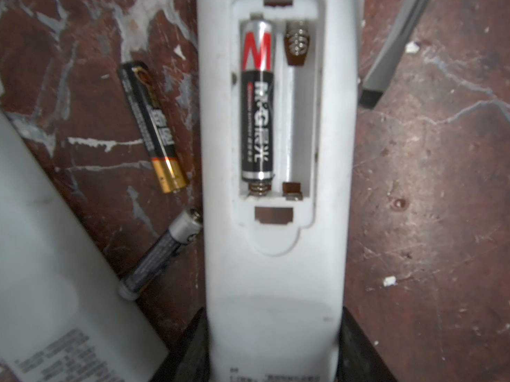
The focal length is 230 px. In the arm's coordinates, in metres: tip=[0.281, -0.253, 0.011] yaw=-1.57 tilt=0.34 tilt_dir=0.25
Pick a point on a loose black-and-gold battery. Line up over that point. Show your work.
Loose black-and-gold battery: pixel (153, 124)
Spot straight below the gripper: (272, 322)
Gap right in the image ≈ -0.040 m
Gap up in the image ≈ 0.072 m
Image right, in the arm's axes = (cos(yaw), sin(yaw)) = (cos(-1.57), sin(-1.57)) = (0.001, -1.000)
Image up, in the arm's axes = (-sin(yaw), cos(yaw)) = (1.000, 0.001)
Move = gap right × image right + gap up × image up = -0.040 × (0.001, -1.000) + 0.072 × (1.000, 0.001) = (0.072, 0.040) m
New position = tip + move = (0.281, -0.253) + (0.072, 0.040) = (0.353, -0.213) m
Length of the move = √(0.072² + 0.040²) = 0.082 m
Lined up already (within 0.02 m)? 0.082 ≥ 0.02, so no
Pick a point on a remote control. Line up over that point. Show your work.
Remote control: pixel (274, 304)
Spot straight below the gripper: (272, 322)
Gap right in the image ≈ 0.002 m
Gap up in the image ≈ 0.017 m
Image right, in the arm's axes = (cos(yaw), sin(yaw)) = (cos(-1.57), sin(-1.57)) = (0.001, -1.000)
Image up, in the arm's axes = (-sin(yaw), cos(yaw)) = (1.000, 0.001)
Move = gap right × image right + gap up × image up = 0.002 × (0.001, -1.000) + 0.017 × (1.000, 0.001) = (0.017, -0.002) m
New position = tip + move = (0.281, -0.253) + (0.017, -0.002) = (0.298, -0.255) m
Length of the move = √(0.017² + (-0.002)²) = 0.017 m
Lined up already (within 0.02 m)? 0.017 < 0.02, so yes
